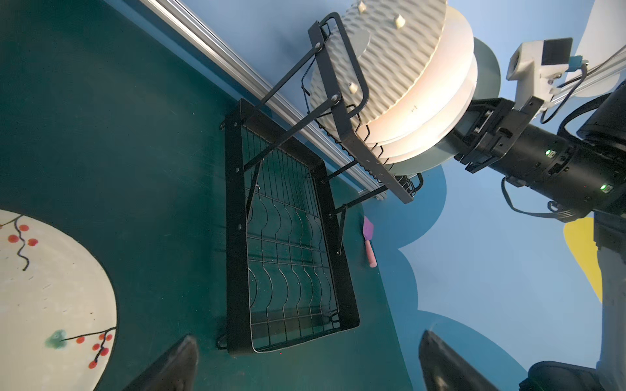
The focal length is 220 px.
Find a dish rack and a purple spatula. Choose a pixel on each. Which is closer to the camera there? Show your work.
Dish rack: pixel (290, 292), depth ≈ 42.2 cm
Purple spatula: pixel (368, 227), depth ≈ 82.4 cm
Depths: 42.2 < 82.4
Closer: dish rack
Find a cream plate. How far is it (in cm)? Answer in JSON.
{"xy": [57, 297], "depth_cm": 19.6}
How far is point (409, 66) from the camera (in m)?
0.223
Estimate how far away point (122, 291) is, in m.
0.236
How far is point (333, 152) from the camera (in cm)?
65.3
